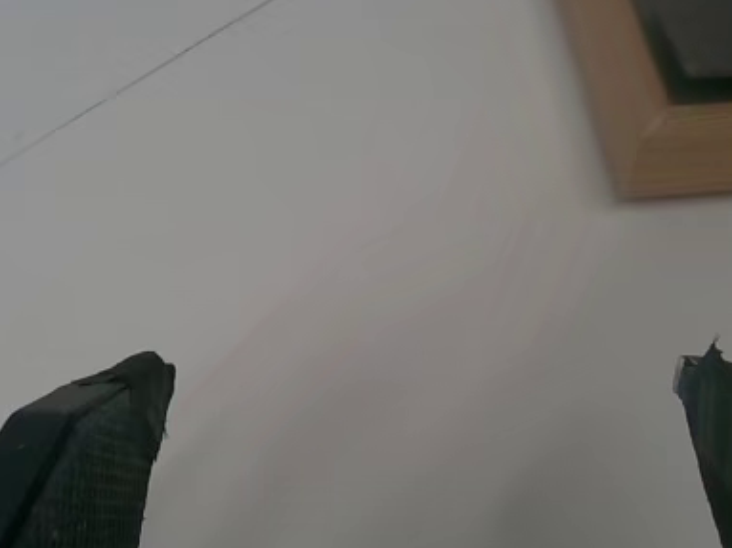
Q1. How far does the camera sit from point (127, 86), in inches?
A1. 9 inches

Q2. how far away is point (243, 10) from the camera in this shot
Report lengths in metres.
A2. 0.25 metres

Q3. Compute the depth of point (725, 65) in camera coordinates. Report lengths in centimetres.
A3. 18 centimetres

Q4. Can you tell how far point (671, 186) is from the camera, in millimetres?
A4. 192 millimetres

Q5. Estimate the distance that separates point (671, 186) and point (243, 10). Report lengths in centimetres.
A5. 15 centimetres

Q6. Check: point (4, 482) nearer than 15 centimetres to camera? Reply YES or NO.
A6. YES

